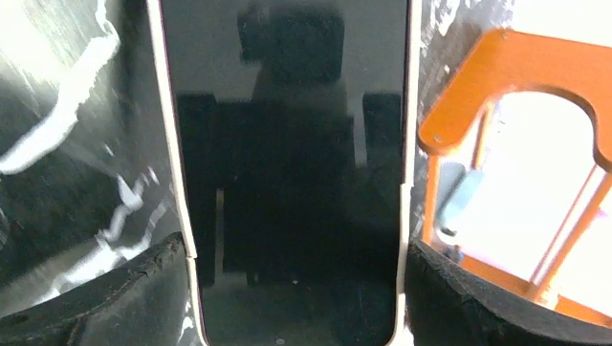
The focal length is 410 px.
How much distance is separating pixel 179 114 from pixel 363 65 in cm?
5.4

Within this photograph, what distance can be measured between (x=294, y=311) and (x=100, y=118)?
0.283 ft

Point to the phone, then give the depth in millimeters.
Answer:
[288,153], 123 millimeters

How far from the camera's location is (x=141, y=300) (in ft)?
0.32

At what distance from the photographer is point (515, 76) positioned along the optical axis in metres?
0.40

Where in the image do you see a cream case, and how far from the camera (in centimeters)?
(184, 221), 12.8 centimeters

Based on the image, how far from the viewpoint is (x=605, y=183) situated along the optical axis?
0.33m

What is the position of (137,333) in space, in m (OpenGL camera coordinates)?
(-0.040, -0.038, -0.094)

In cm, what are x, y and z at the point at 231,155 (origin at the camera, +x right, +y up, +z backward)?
(-2.2, 0.5, -12.2)

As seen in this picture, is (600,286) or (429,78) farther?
(600,286)

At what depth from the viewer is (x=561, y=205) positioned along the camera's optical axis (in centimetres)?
78.3

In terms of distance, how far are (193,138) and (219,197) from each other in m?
0.02

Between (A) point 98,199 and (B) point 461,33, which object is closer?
(A) point 98,199

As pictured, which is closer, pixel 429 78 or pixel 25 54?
pixel 25 54

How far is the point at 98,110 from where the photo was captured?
122 millimetres

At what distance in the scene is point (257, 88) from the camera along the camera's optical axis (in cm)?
11.7

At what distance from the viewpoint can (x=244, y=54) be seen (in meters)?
0.12

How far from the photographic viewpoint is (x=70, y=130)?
11.7 centimetres
